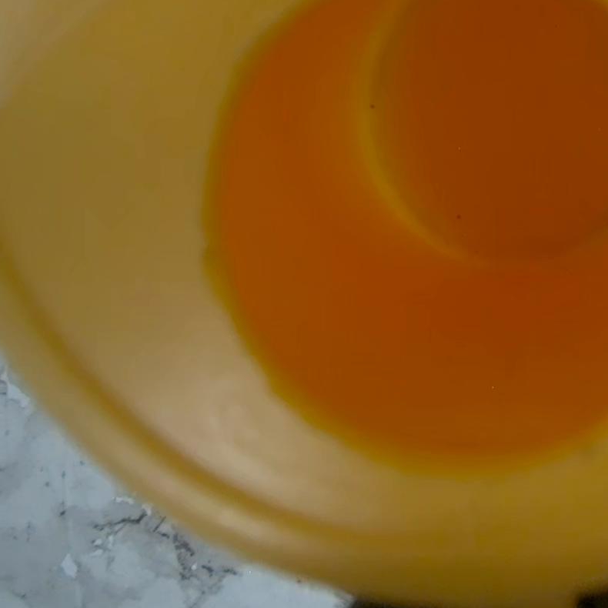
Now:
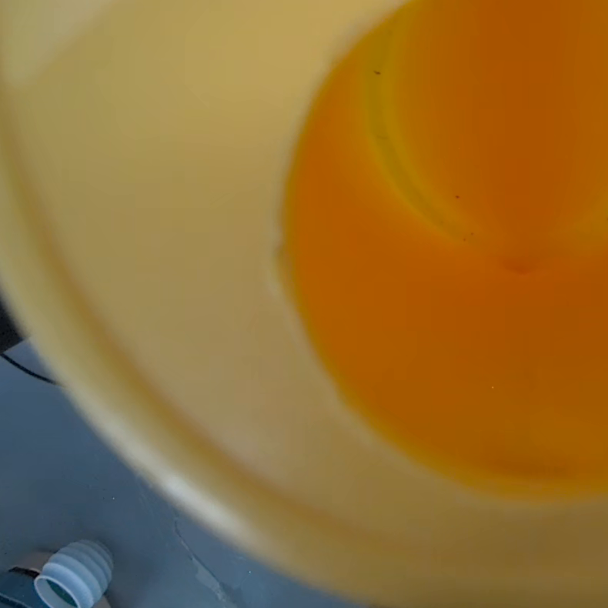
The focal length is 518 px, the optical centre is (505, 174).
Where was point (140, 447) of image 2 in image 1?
moved
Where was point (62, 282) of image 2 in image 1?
moved
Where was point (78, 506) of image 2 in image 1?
out of view
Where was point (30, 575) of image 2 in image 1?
out of view
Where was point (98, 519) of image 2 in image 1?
out of view
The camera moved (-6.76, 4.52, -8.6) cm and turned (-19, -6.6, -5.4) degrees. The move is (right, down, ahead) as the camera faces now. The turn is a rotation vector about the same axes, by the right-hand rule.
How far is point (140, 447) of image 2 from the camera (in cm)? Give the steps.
In image 1: it moved, so can't triangulate
Estimated depth ≈ 5.6 cm
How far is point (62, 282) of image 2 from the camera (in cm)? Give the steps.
In image 1: it moved, so can't triangulate
Estimated depth ≈ 5.9 cm
